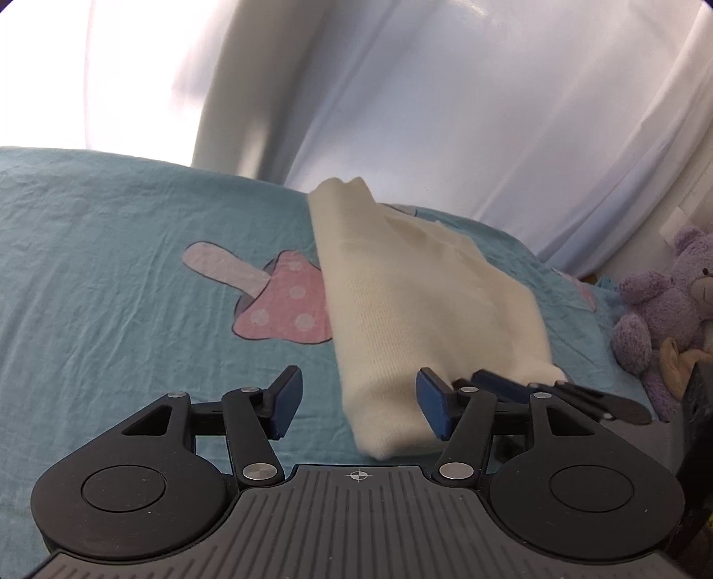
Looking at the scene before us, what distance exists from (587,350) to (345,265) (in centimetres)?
39.7

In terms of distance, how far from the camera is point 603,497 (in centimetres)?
4.3

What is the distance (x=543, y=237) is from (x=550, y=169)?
18.6 centimetres

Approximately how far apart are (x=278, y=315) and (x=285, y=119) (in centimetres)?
28.3

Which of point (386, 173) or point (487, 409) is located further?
point (386, 173)

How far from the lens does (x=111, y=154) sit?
303 millimetres

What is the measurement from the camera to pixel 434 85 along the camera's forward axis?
392 mm

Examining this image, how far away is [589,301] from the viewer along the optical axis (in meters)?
0.546

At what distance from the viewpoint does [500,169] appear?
52.4 centimetres

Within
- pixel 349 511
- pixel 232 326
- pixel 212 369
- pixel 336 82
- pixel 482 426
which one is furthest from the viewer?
pixel 336 82

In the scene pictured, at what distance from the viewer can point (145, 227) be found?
10.65 inches

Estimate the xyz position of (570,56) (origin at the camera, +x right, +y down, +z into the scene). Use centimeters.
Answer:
(33.4, -37.7, 33.9)

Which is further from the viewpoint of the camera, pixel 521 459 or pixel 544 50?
pixel 544 50

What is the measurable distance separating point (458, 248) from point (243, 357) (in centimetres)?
28.1

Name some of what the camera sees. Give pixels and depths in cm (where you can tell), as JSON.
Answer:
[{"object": "cream knitted garment", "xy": [415, 307], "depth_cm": 25.8}, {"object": "teal bed sheet", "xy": [112, 267], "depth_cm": 23.1}, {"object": "purple teddy bear", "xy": [669, 307]}]

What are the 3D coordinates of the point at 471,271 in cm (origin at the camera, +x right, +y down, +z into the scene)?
(12.8, -2.9, 35.9)

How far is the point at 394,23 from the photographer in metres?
0.309

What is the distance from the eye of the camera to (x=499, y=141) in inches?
18.79
